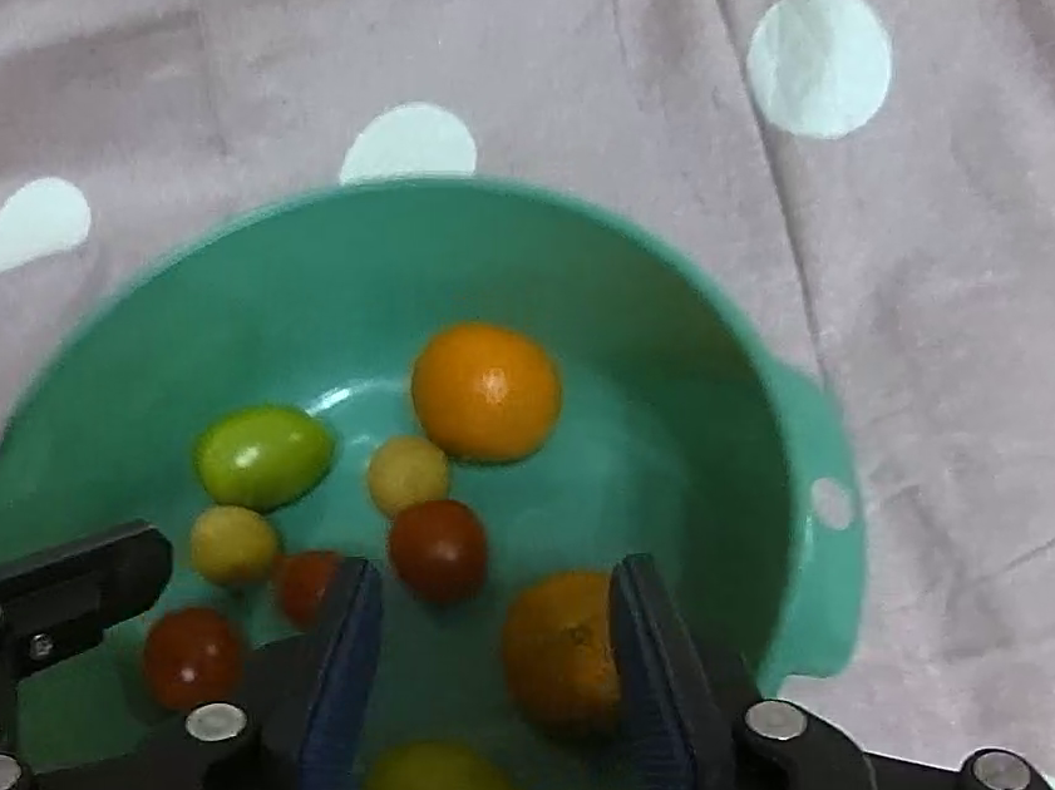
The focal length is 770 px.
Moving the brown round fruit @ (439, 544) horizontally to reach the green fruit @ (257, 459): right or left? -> left
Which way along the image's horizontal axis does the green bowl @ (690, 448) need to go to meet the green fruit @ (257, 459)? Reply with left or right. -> left
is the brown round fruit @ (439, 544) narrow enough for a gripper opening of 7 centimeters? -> yes
